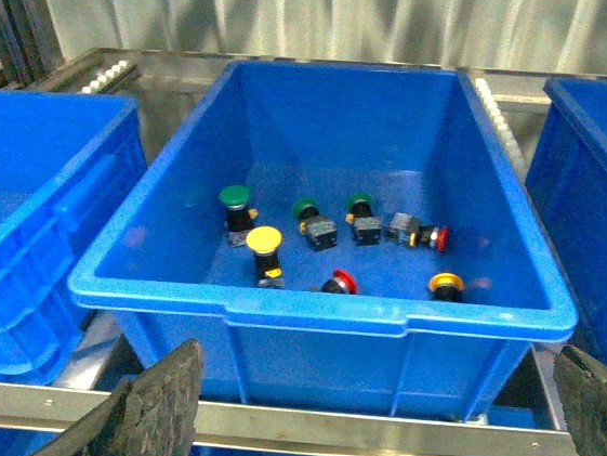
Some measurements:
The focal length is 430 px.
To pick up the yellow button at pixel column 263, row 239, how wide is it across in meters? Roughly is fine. 0.04
